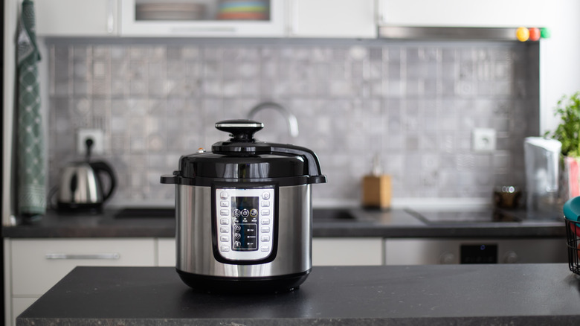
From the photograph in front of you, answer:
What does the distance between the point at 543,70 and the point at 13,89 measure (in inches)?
85.6

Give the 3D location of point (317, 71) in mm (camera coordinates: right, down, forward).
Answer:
(124, -419, 2715)

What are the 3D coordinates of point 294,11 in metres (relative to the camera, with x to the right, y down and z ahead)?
(0.02, -0.61, 2.39)

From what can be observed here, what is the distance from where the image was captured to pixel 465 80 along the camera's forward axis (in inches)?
108

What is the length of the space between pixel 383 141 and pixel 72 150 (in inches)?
55.7

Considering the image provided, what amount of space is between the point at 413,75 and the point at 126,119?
1325mm

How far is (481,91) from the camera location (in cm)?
275

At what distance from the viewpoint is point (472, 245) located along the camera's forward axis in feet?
7.21

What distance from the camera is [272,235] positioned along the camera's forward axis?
1.05 meters

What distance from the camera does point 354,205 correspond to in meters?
2.74

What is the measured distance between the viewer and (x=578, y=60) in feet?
8.34

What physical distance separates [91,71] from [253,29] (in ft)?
2.65

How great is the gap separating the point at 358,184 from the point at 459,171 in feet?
1.56

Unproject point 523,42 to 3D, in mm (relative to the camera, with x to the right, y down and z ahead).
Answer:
(1061, -545, 2699)

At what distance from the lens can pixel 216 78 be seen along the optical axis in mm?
2705

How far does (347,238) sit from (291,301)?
3.81 ft

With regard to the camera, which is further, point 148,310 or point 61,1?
point 61,1

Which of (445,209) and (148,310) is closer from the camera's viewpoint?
(148,310)

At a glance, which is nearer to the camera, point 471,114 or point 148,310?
point 148,310

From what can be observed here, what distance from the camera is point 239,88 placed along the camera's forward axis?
2707mm

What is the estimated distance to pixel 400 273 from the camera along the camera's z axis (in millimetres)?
1237
